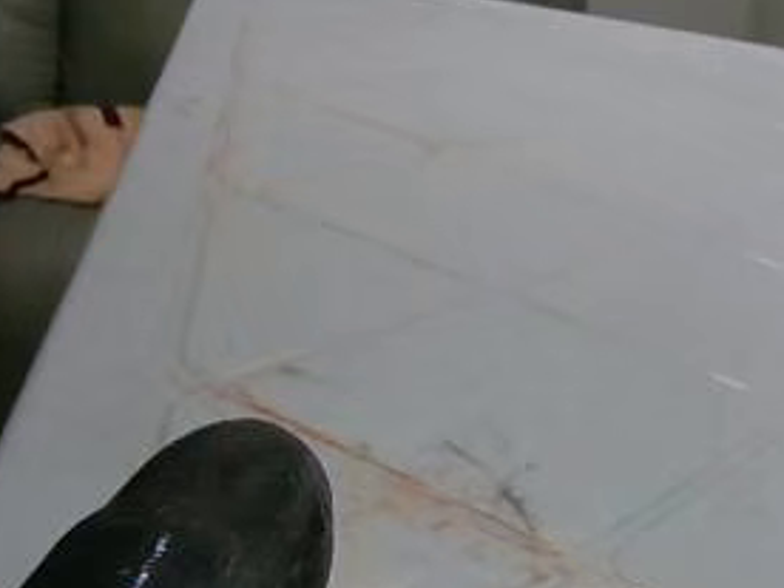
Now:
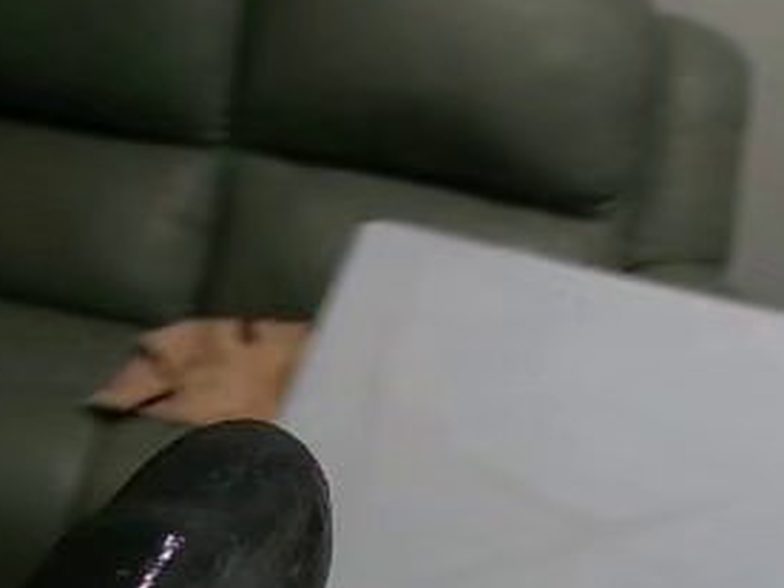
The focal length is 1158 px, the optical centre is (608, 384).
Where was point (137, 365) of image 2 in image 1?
[4, 150]
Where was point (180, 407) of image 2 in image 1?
[56, 187]
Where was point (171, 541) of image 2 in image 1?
on the gripper
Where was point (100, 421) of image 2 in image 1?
out of view
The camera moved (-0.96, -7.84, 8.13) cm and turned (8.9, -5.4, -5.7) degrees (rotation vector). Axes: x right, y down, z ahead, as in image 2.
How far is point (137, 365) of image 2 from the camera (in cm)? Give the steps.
In image 1: (4, 150)
Lens distortion: small
With the camera's turn undone = (4, 150) rotated by (-8.9, 5.4, 5.7) degrees = (164, 289)
Shift in y = 289 − 365 = -76 px
Pixels from centre = 289 − 384 = -95 px
Depth = (focal length × move down − pixels from centre × move ahead) ÷ shift = (1158 × (-7.84) − (-95) × 8.13) ÷ (-76) = (-9078.72 − (-772.35)) ÷ (-76) = -8306.37 ÷ (-76) = 109.3 cm
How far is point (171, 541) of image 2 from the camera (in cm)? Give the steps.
In image 1: it moves with the camera, so can't triangulate
Depth by eye ≈ 7.4 cm
